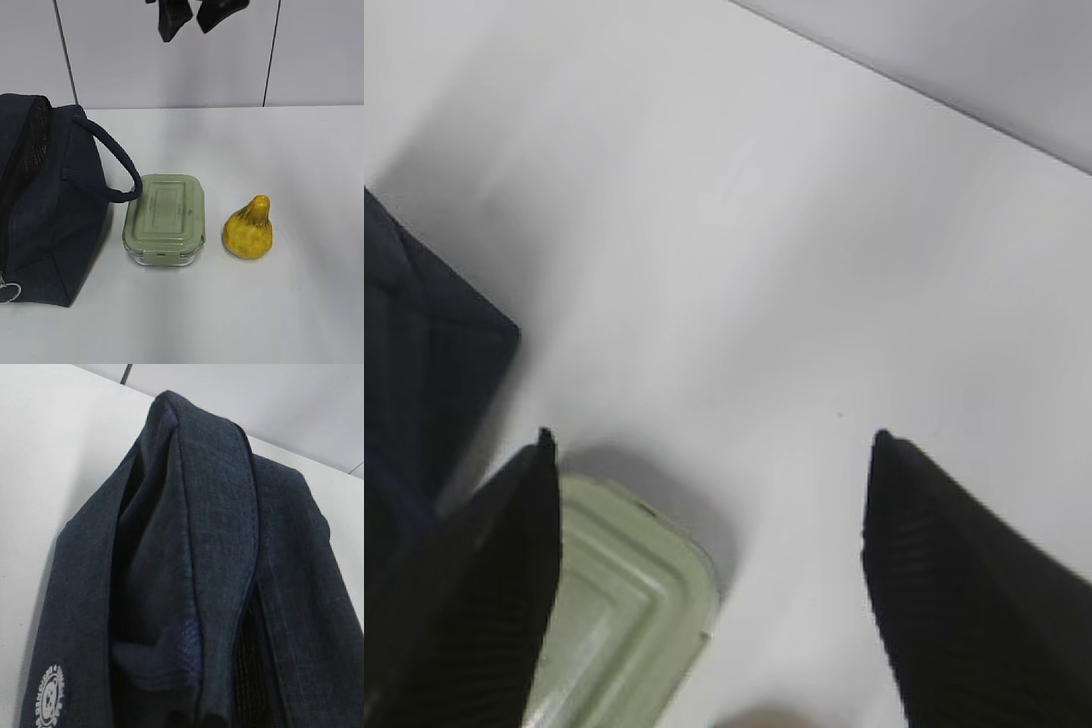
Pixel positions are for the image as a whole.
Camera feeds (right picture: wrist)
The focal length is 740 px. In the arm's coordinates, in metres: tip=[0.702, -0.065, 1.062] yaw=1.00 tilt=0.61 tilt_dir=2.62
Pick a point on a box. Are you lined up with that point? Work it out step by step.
Box: pixel (620, 615)
Spot straight below the gripper: (721, 481)
Gap right in the image ≈ -0.043 m
Gap up in the image ≈ -0.054 m
Image right, in the arm's axes = (cos(yaw), sin(yaw)) = (cos(1.00), sin(1.00)) = (0.540, 0.841)
Image up, in the arm's axes = (-sin(yaw), cos(yaw)) = (-0.841, 0.540)
Move = gap right · image right + gap up · image up = -0.043 · (0.540, 0.841) + (-0.054) · (-0.841, 0.540) = (0.022, -0.065) m
New position = tip + move = (0.702, -0.065) + (0.022, -0.065) = (0.724, -0.130) m
Length of the move = √(0.022² + (-0.065)²) = 0.069 m
Lined up (within 0.02 m)? 0.069 ≥ 0.02, so no
